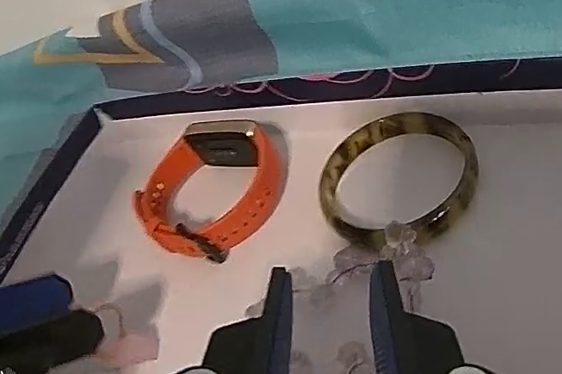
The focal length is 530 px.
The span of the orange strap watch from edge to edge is 7 cm.
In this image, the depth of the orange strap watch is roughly 24 cm.
